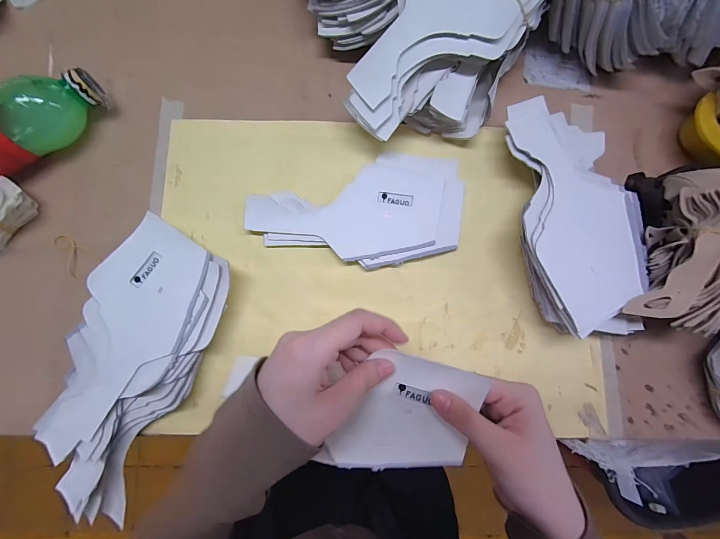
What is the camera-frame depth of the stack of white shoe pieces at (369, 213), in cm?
31.2
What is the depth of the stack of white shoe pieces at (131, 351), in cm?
28.0
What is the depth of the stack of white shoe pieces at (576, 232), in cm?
29.5
